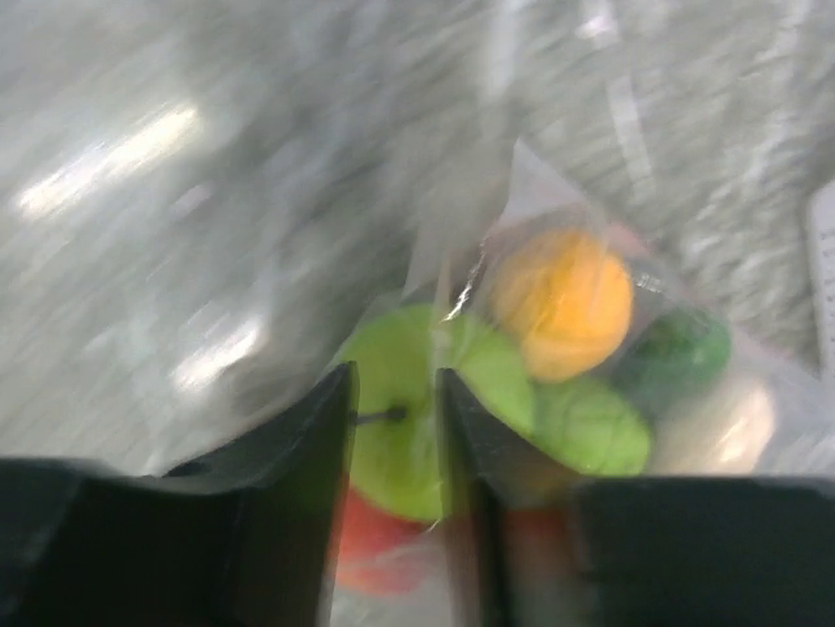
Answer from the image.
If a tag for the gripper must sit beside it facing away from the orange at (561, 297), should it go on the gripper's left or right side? left
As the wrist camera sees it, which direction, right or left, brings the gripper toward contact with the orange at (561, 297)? right
